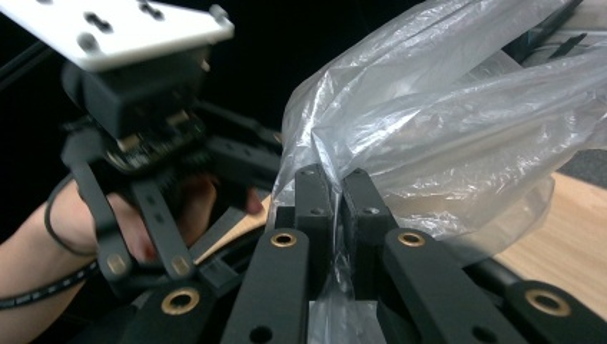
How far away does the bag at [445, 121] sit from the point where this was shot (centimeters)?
Estimated at 13.6 centimeters.

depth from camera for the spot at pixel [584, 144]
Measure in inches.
Looks like 5.4 inches.

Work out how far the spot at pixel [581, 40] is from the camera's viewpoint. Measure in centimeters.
133.8 centimeters.

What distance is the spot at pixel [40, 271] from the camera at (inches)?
Maybe 9.5 inches.

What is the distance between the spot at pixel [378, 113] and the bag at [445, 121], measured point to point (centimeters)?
They're about 2.9 centimeters apart.

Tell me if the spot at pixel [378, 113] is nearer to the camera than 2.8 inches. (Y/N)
N

